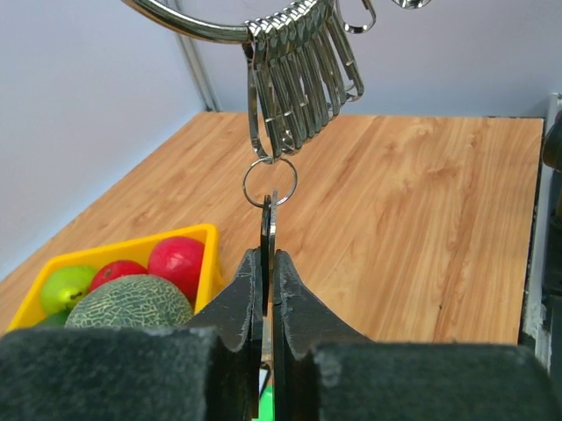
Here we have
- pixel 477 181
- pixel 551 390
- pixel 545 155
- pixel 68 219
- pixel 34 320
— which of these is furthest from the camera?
pixel 68 219

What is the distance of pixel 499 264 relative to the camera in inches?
16.14

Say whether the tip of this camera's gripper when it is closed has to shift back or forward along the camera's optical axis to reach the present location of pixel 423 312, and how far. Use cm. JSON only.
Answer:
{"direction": "forward", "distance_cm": 23.9}

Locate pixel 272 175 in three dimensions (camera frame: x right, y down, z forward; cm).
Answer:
(-1.5, -5.8, 64.3)

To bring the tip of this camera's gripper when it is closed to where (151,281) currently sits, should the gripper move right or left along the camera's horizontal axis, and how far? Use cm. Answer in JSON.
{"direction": "left", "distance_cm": 12.0}

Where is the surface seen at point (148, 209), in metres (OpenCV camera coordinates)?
(-0.232, -0.002, 0.659)

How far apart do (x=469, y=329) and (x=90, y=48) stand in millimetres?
765

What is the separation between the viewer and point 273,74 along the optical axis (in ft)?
0.325

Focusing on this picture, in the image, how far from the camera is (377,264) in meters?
0.450

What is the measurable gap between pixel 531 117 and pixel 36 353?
2.588 feet

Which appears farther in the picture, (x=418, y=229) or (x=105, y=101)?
(x=105, y=101)

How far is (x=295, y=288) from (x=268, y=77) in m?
0.056

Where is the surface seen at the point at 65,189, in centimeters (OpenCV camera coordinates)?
(-40.6, -4.0, 69.9)

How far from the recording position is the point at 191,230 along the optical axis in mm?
481

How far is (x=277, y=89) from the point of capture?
101 mm

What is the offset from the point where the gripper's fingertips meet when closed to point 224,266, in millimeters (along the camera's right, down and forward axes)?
(-71, 56, 358)

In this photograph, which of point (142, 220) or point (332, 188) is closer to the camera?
point (332, 188)

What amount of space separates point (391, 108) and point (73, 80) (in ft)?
1.997

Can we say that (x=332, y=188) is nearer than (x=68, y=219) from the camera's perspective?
Yes

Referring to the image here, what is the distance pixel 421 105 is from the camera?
0.732 metres

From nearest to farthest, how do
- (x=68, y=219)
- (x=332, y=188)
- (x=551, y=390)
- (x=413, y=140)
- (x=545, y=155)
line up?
(x=551, y=390) → (x=545, y=155) → (x=332, y=188) → (x=413, y=140) → (x=68, y=219)

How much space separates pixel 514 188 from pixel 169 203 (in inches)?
20.60

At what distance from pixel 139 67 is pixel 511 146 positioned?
2.337ft

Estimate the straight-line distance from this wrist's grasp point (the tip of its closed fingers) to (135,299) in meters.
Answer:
0.233

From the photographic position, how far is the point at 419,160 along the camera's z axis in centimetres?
58.1

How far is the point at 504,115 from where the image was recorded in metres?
0.674

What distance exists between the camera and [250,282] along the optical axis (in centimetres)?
10.5
